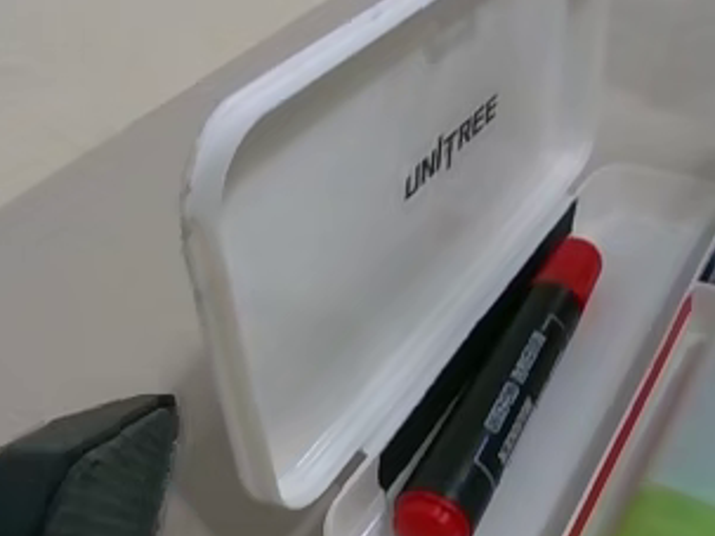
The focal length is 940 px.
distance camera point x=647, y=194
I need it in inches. 11.8
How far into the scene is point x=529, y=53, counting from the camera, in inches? 10.0
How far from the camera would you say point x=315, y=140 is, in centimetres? 17.1
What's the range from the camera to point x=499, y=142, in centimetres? 25.1
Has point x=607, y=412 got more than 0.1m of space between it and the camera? yep
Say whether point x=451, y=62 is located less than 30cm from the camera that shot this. yep
